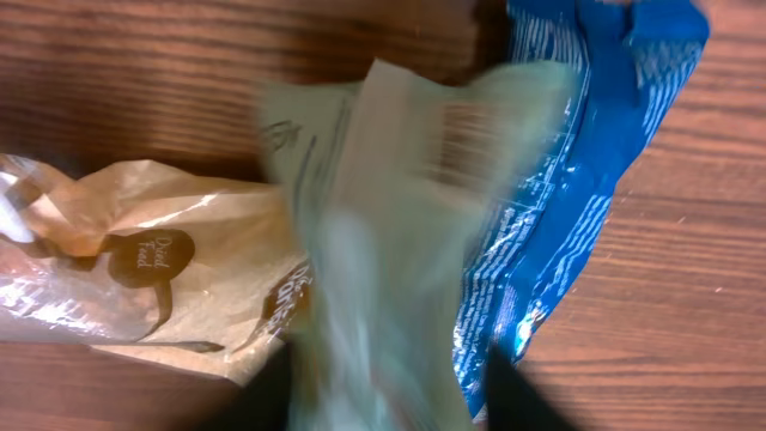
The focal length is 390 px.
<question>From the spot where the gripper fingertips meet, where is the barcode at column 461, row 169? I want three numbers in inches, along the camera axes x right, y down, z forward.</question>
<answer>(0.9, -1.8, 0.4)</answer>
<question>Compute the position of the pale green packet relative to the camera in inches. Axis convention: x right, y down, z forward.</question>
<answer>(0.2, -0.7, 4.1)</answer>
